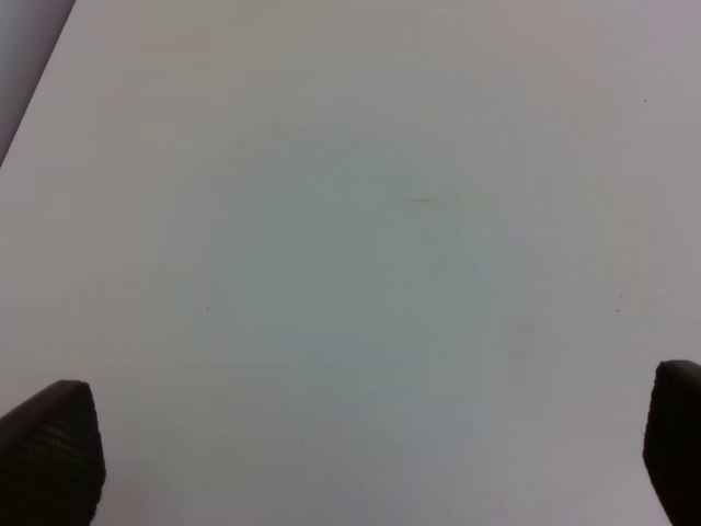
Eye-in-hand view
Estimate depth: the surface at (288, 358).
It's about 389 mm away.
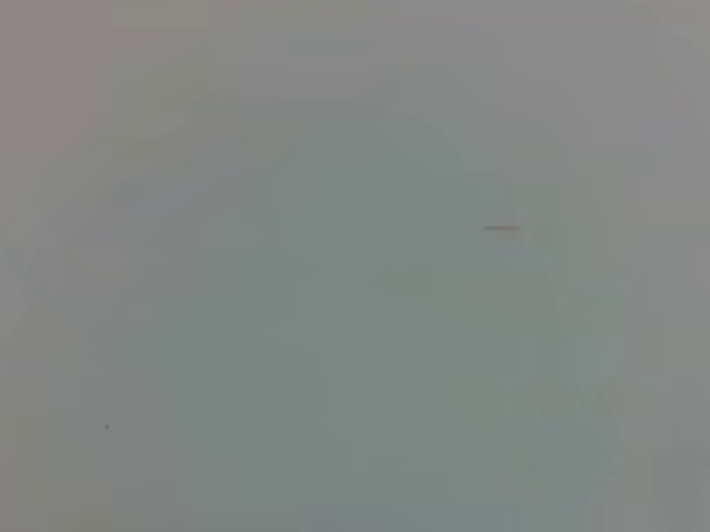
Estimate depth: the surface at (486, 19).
It's about 517 mm away.
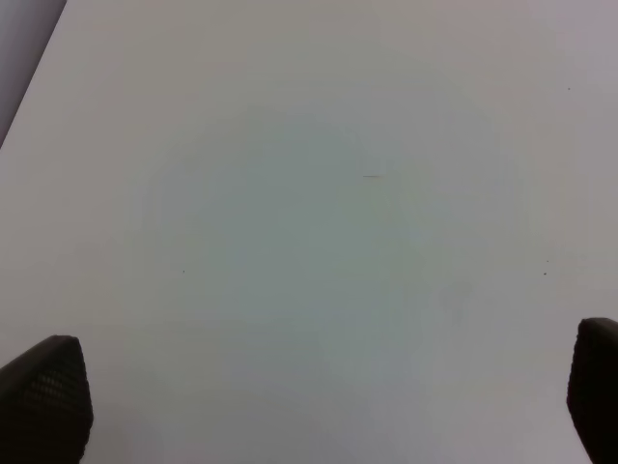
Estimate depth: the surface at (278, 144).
It's about 468 mm away.
